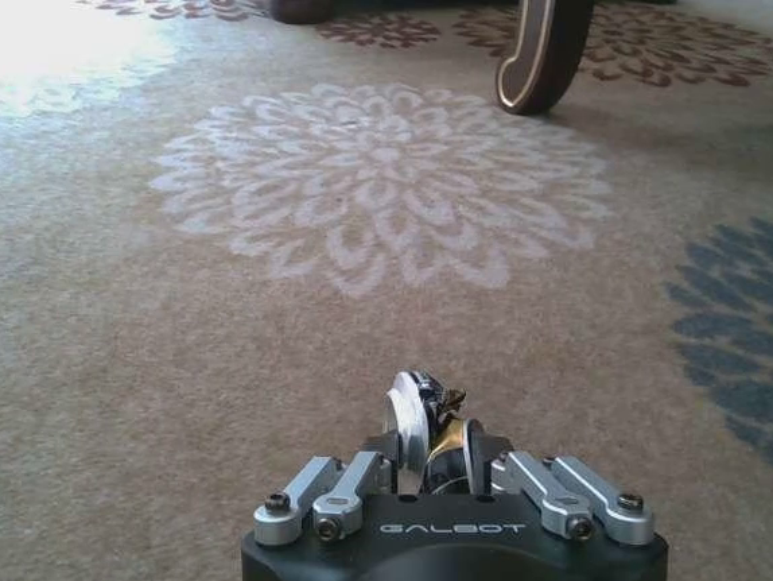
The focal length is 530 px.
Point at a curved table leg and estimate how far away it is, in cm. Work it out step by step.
Pixel: (543, 55)
Opposite edges: (515, 45), (578, 65)
Size in pixels = sqrt((578 - 515)^2 + (65 - 45)^2) = 66 px
Real size ≈ 7.4 cm
Depth = focal length * real size / size in pixels = 530 * 7.4 / 66 = 59.4 cm
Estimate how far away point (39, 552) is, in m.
0.224
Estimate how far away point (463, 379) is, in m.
0.306
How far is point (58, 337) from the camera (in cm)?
32.1
